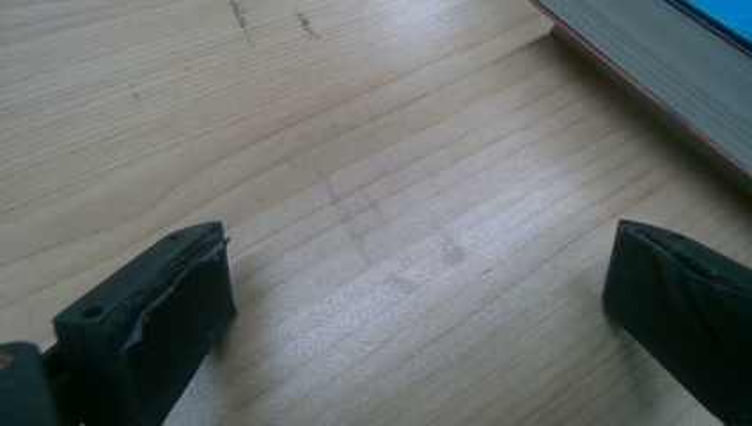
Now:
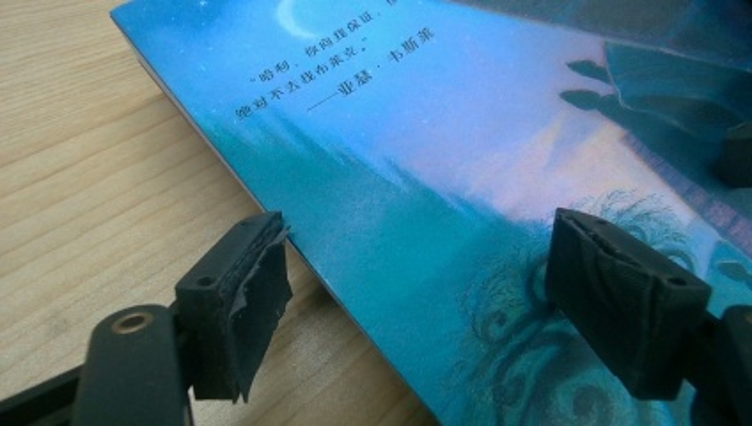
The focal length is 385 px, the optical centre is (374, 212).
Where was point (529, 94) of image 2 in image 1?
out of view
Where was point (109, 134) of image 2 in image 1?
[458, 65]
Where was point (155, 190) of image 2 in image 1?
[517, 125]
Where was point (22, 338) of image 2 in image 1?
[422, 258]
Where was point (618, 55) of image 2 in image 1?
out of view
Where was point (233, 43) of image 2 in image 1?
out of view
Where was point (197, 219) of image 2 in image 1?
[569, 158]
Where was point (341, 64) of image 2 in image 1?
out of view
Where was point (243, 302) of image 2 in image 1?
on the gripper
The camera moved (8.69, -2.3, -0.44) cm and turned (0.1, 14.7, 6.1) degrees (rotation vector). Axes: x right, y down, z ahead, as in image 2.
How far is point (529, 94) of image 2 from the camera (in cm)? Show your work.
Match in image 1: out of view, so can't triangulate
Depth by eye ≈ 12.8 cm
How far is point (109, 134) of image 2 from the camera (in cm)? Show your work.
Match in image 1: (458, 65)
Lens distortion: small
Without the rotation = (458, 65) rotated by (-0.1, -14.7, -6.1) degrees = (342, 66)
Disparity in x = 342 − 109 = 233 px
Pixels from centre = 342 − 374 = -32 px
Depth = (focal length × move right − pixels from centre × move ahead) / disparity = (385 × 8.69 − (-32) × (-0.44)) / 233 = (3345.65 − 14.08) / 233 = 3331.57 / 233 = 14.3 cm
